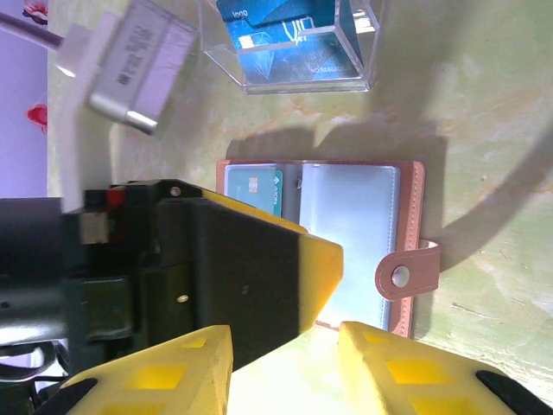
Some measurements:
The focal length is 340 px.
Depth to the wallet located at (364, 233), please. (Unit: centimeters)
That's 18.7 centimeters.
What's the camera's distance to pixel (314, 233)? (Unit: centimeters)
It's 20.7 centimeters away.
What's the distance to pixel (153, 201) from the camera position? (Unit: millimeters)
121 millimeters or so.
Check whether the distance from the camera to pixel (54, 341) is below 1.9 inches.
no
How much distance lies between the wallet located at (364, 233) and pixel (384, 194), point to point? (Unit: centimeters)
approx 2.4 centimeters
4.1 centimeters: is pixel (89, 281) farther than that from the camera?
yes
